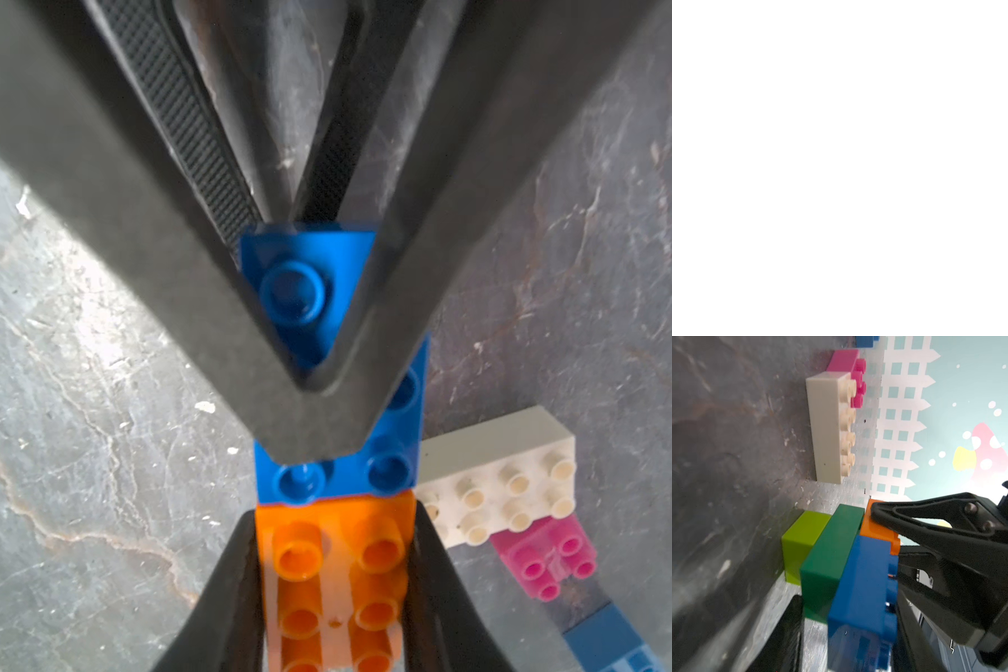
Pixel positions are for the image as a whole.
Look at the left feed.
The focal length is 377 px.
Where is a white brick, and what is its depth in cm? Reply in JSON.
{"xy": [494, 464], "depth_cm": 12.5}
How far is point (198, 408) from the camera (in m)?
0.12
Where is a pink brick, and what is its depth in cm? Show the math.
Pixel: (547, 557)
Endpoints: (513, 573), (583, 532)
Size in the image = √((583 - 513)² + (573 - 532)²) = 81 px
Actual size ≈ 2.9 cm
Depth = focal length · actual size / size in the image = 377 · 2.9 / 81 = 13.5 cm
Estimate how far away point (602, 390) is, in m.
0.14
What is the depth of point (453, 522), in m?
0.13
